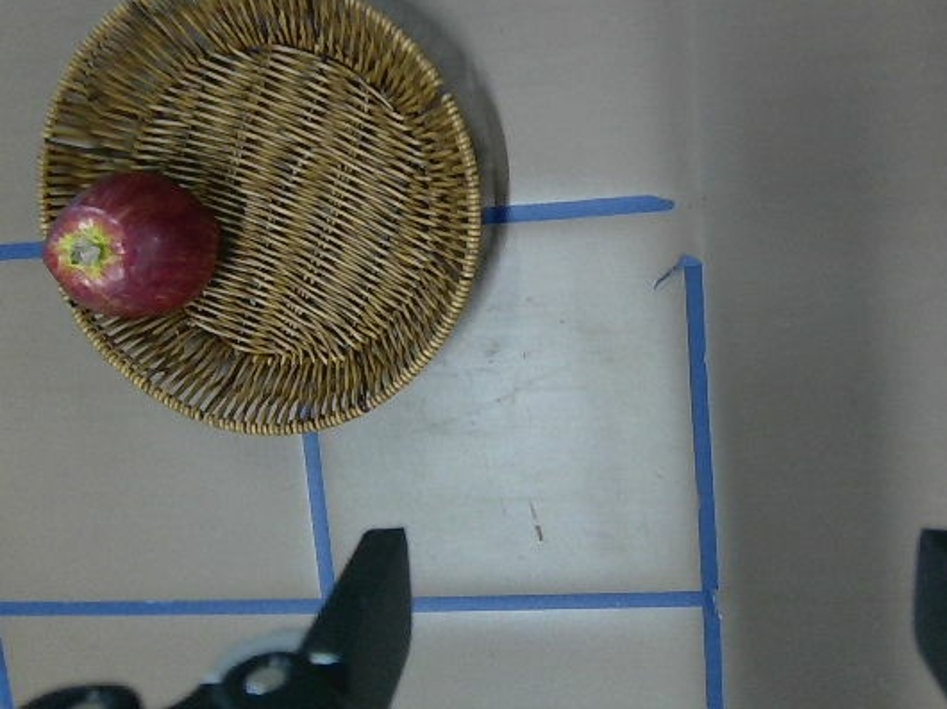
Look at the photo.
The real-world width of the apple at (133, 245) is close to 7.8 cm.
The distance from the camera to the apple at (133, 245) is 41.4 cm.
